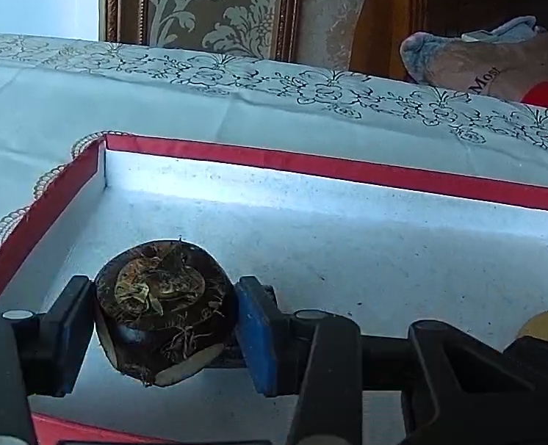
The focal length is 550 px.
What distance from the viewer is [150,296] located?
0.141m

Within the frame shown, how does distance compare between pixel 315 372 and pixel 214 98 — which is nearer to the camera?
pixel 315 372

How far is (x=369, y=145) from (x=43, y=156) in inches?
9.73

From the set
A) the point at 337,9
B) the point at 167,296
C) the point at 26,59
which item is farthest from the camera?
the point at 337,9

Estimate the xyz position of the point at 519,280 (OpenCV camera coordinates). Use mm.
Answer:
(142, 36, 293)

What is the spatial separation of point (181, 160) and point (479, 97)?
0.425 metres

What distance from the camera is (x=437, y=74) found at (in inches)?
41.69

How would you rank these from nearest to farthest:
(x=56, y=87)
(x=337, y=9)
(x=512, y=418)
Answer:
(x=512, y=418), (x=56, y=87), (x=337, y=9)

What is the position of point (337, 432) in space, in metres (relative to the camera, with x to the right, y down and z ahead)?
(0.009, 0.028, 0.069)

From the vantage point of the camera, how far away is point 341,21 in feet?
3.904

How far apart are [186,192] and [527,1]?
5.368 ft

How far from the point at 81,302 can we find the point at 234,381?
0.095m

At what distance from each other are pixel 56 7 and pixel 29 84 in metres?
0.402

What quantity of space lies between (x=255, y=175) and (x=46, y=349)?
21.9 centimetres

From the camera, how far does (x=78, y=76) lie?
46.8 centimetres

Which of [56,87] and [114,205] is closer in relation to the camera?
[114,205]

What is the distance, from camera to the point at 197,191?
0.312 meters

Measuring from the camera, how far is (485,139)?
482mm

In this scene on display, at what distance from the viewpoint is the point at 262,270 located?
0.274 m

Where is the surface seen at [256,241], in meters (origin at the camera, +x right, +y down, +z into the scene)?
(-0.009, 0.010, 0.292)

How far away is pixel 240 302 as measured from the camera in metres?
0.146

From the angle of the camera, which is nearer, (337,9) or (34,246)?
(34,246)

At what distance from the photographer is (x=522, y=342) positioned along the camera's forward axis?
0.153 metres
